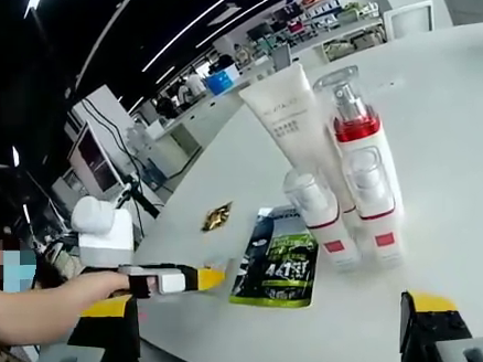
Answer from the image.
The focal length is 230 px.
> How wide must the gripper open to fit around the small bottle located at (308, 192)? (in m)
~0.029 m
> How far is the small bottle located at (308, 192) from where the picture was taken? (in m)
~0.161 m
